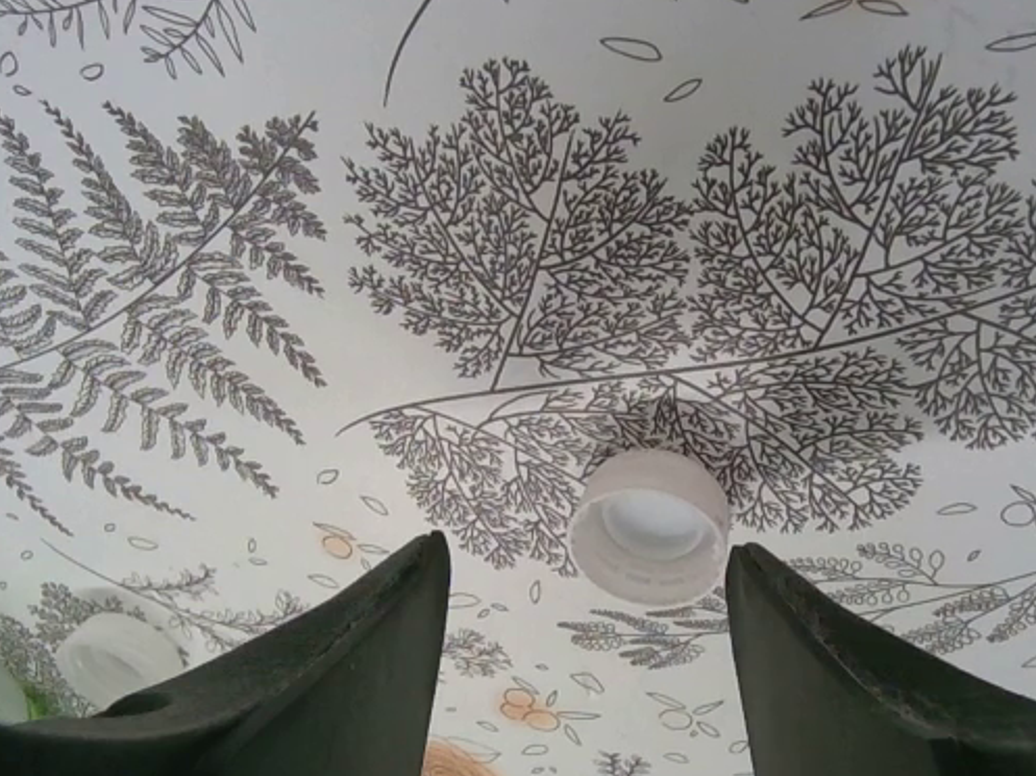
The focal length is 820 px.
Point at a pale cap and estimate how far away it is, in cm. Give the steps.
Location: (649, 526)
Edge pixels: (572, 528), (728, 528)
Size in pixels = 728 - 572 = 156 px
Actual size ≈ 3.1 cm
Depth = focal length * actual size / size in pixels = 820 * 3.1 / 156 = 16.3 cm
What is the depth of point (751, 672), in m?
0.123
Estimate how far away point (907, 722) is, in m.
0.067
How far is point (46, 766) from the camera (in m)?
0.045
